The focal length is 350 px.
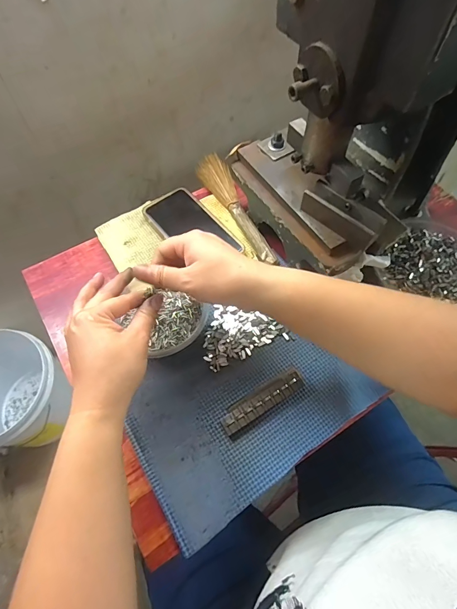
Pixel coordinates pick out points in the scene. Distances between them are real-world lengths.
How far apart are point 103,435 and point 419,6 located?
36.8 centimetres

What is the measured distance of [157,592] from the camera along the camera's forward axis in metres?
0.46

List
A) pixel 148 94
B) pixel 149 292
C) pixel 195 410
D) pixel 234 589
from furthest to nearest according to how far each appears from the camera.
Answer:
pixel 148 94 → pixel 234 589 → pixel 195 410 → pixel 149 292

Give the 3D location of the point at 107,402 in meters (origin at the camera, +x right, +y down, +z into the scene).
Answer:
(-0.094, 0.077, 0.270)

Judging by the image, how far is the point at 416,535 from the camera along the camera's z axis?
8.88 inches

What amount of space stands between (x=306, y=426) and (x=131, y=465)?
0.19 m

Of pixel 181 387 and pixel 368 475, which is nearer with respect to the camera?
pixel 181 387

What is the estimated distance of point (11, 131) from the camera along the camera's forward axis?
0.51 metres

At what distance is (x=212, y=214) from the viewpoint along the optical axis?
505 mm

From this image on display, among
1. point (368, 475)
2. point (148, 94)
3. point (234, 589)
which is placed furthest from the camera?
point (148, 94)

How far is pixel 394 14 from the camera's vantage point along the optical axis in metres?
0.24

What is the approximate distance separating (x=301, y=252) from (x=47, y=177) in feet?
1.51

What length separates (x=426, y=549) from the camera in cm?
21.4

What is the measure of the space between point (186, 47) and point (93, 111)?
171 millimetres

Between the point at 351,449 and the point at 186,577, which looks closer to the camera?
the point at 186,577

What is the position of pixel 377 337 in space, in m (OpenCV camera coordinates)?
(0.124, 0.027, 0.289)

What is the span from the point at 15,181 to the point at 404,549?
27.14 inches

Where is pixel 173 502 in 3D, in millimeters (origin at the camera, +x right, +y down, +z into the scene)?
(-54, 195, 340)

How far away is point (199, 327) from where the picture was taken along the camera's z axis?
0.39m

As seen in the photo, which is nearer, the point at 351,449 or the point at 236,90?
the point at 351,449

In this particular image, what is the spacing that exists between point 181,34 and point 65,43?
16.1 centimetres

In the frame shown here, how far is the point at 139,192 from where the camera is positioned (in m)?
0.69

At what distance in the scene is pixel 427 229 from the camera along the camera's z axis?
466mm
